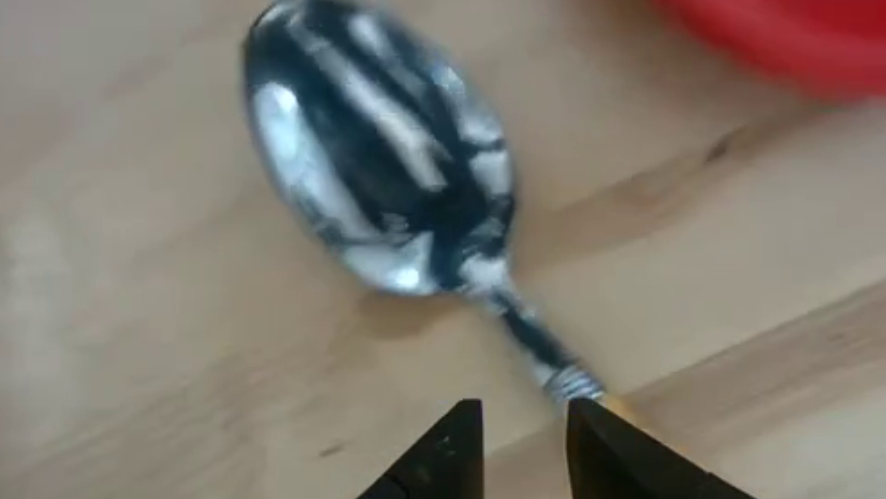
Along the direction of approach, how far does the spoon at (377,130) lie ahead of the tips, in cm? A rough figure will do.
About 3 centimeters.
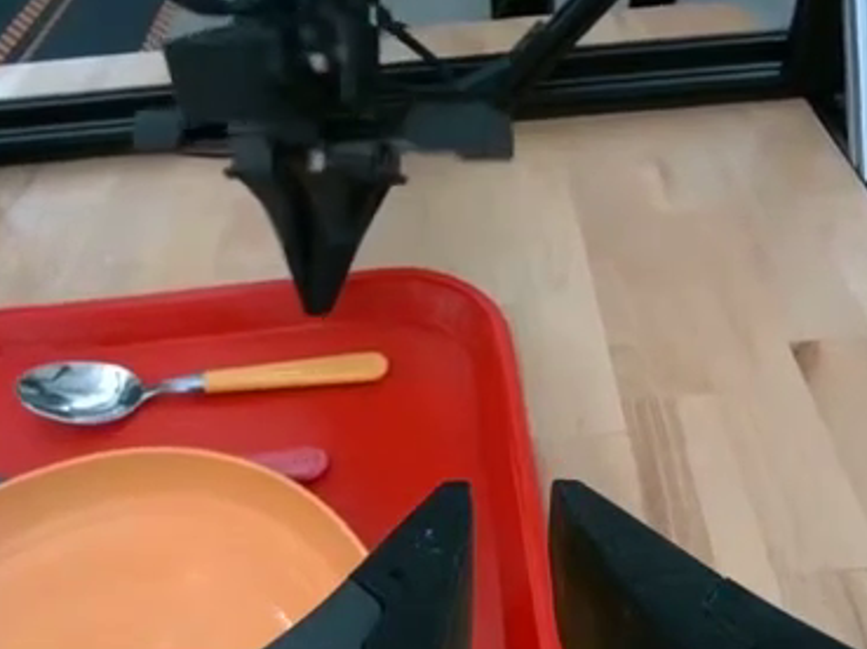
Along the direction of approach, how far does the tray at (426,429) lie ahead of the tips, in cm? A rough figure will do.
About 26 centimeters.
